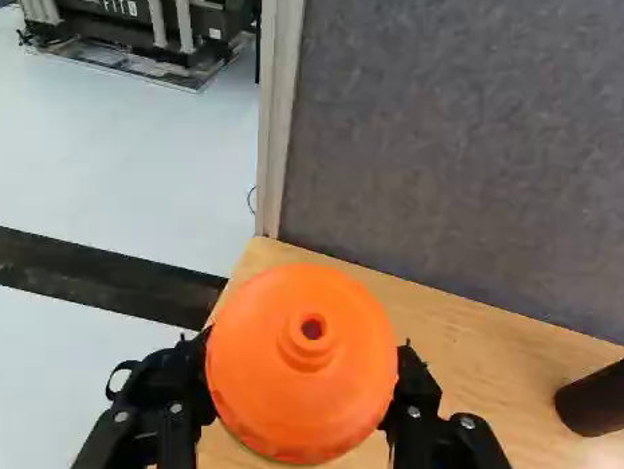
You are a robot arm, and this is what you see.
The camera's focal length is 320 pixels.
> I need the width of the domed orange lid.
7.1 cm
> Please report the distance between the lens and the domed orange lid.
10.6 cm
